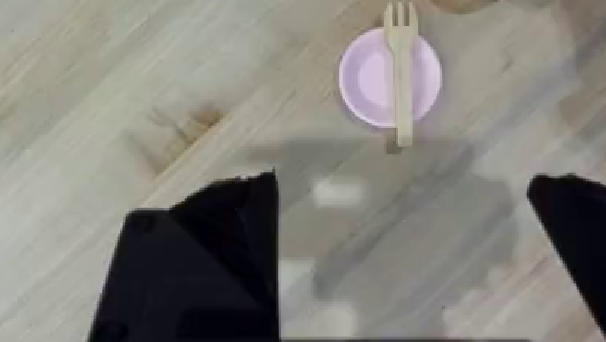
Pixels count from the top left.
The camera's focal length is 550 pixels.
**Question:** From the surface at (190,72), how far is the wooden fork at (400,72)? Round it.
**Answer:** 7 inches

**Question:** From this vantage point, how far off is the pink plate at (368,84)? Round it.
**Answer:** 17 inches

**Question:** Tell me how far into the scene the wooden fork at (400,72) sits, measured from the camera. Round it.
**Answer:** 17 inches

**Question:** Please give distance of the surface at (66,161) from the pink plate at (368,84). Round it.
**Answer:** 10 inches

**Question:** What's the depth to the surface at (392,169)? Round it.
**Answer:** 17 inches

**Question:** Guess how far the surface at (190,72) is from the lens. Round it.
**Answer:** 18 inches

